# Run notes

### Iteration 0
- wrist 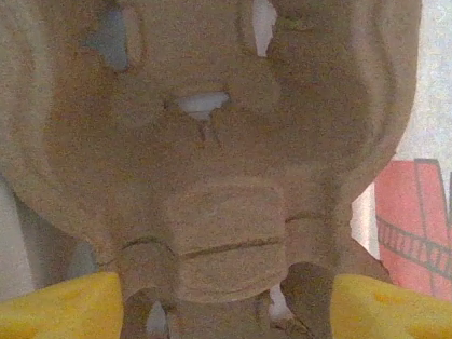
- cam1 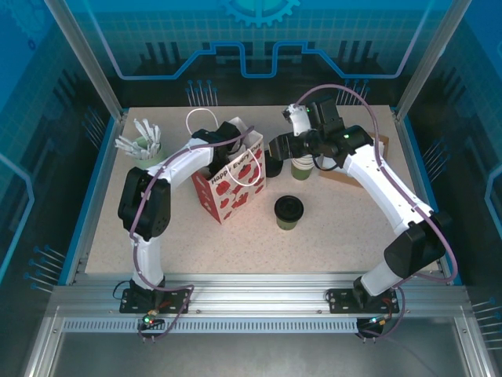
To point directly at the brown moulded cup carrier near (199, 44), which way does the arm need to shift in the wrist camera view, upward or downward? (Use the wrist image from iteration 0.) up

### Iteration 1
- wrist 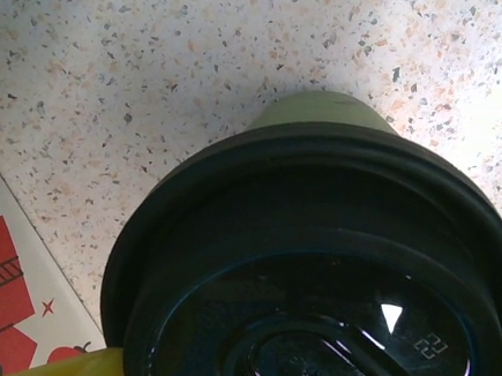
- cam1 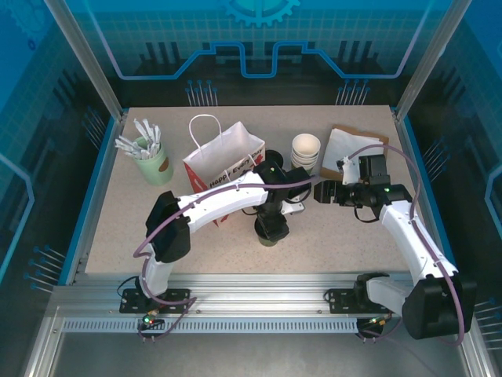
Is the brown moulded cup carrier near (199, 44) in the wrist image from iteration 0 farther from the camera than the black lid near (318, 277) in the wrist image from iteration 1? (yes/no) Yes.
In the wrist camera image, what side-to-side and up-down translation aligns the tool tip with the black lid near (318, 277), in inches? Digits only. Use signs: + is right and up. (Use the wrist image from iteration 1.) [0.0, 1.1]
